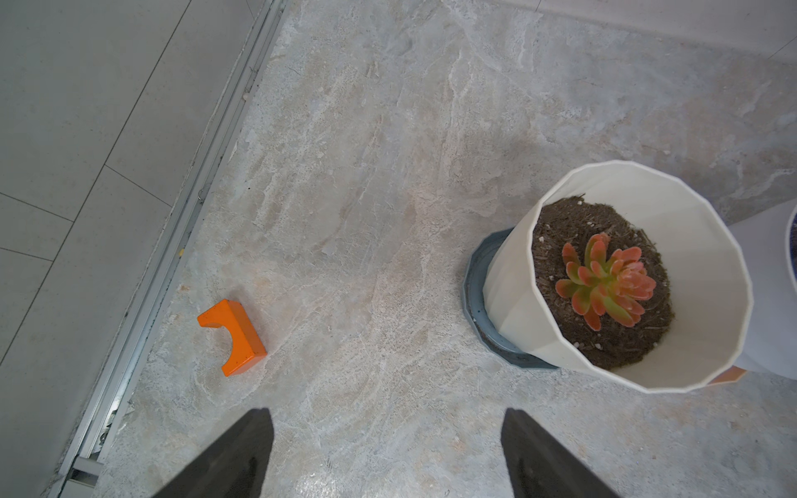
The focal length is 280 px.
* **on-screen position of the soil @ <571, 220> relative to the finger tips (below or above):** above
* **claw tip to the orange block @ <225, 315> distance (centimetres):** 22.3
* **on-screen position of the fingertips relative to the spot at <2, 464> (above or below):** above
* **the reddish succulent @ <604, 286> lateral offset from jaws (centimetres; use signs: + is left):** -15.1
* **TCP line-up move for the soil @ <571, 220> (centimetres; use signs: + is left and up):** (-14.9, 1.4)
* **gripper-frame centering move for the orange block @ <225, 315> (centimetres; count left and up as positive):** (15.1, -7.1)
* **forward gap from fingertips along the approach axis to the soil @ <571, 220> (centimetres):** 15.3
